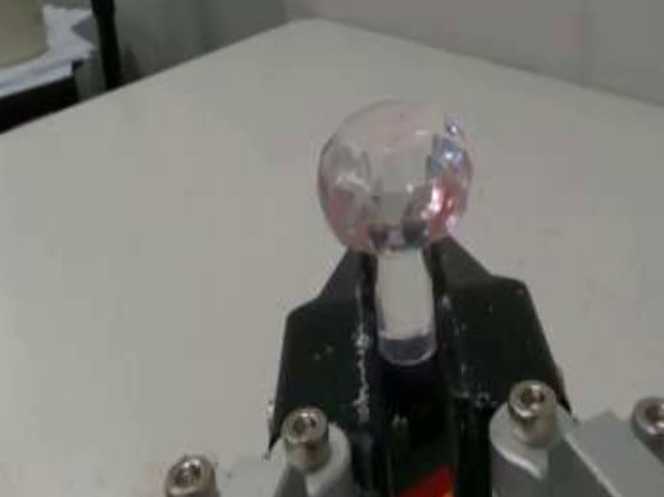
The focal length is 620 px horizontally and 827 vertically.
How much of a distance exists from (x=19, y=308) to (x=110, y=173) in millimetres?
117

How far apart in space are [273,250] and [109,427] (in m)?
0.106

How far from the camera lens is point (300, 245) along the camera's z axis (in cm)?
32.1

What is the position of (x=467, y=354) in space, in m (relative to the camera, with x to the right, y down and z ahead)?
(0.021, 0.012, 0.094)

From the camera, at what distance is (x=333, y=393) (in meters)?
0.094

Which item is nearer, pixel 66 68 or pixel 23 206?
pixel 23 206

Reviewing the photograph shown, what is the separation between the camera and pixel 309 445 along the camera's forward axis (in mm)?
84

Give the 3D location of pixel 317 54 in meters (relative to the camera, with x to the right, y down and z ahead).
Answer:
(-0.012, -0.129, 0.543)

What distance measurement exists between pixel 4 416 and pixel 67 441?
0.033 metres

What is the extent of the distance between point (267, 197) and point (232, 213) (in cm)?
2.1

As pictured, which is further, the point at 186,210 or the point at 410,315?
the point at 186,210

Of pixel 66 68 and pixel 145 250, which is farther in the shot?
pixel 66 68

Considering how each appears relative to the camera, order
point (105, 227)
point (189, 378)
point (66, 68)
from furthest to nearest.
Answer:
point (66, 68) → point (105, 227) → point (189, 378)

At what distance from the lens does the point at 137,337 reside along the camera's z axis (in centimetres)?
28.2

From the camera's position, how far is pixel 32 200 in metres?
0.394

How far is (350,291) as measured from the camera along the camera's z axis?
0.111 m

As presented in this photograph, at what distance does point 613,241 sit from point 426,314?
210 mm

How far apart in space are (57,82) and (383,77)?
44.7cm

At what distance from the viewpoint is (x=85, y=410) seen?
25.3 centimetres

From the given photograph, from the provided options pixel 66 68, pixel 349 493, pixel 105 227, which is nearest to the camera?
pixel 349 493

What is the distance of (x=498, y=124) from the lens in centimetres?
39.3

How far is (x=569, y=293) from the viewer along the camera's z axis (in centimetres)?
26.5

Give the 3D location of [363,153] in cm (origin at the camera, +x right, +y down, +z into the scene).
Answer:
(0.6, -1.3, 11.0)
